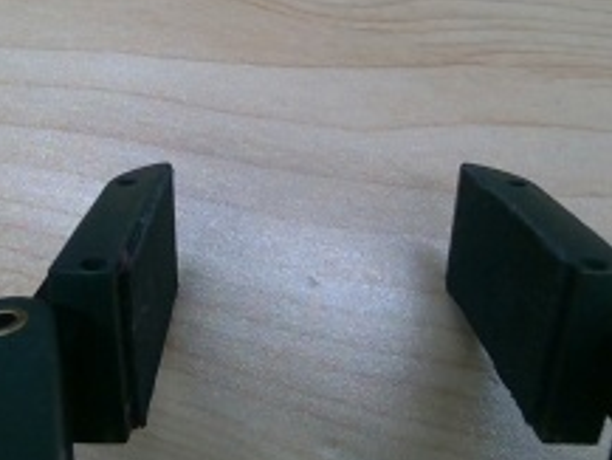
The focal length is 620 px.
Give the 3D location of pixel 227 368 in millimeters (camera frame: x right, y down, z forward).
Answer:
(-13, 23, 104)

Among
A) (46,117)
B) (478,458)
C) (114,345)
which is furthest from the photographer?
(46,117)

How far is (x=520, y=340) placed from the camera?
0.080 m

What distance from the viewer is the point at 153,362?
0.080 meters

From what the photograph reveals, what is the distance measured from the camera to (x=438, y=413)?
10.4 cm

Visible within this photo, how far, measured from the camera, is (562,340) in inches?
2.85

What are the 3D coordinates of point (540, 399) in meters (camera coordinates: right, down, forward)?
(0.028, 0.020, 0.077)

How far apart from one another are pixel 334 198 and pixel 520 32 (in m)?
0.063

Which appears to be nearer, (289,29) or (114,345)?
(114,345)

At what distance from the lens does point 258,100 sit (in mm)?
129

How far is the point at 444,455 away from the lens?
101mm

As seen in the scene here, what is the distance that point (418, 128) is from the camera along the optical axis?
12.8cm

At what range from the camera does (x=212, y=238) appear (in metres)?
0.114

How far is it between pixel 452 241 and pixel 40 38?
99mm

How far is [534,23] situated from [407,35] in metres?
0.030

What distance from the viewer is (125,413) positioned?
0.236 ft

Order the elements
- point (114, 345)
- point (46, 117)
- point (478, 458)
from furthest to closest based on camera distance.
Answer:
point (46, 117)
point (478, 458)
point (114, 345)

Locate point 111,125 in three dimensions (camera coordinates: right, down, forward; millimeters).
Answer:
(-40, -22, 124)

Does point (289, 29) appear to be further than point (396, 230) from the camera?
Yes

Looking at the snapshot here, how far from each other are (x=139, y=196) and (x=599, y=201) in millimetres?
89

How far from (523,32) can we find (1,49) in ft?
0.389

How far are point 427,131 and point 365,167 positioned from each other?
1.6 cm

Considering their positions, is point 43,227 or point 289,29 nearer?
point 43,227
